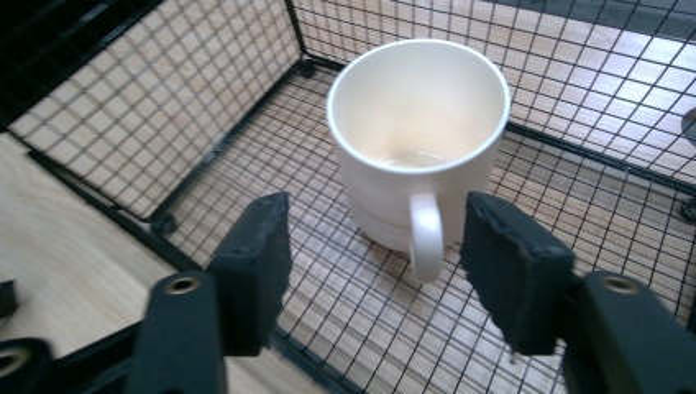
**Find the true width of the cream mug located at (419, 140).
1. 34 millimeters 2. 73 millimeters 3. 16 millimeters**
2. 73 millimeters

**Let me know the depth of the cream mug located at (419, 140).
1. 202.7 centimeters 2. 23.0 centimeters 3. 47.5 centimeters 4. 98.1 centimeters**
2. 23.0 centimeters

